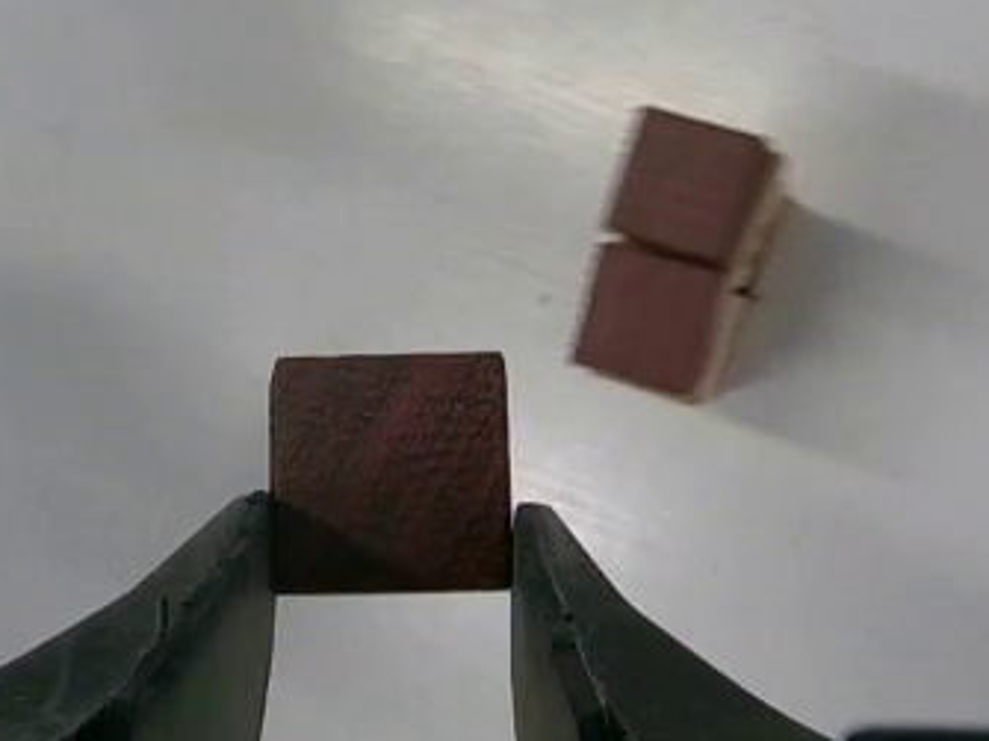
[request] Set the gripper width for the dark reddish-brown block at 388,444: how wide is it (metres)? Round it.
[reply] I'd put it at 0.03 metres.
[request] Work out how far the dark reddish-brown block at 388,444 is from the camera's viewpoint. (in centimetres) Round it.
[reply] I'd estimate 15 centimetres.
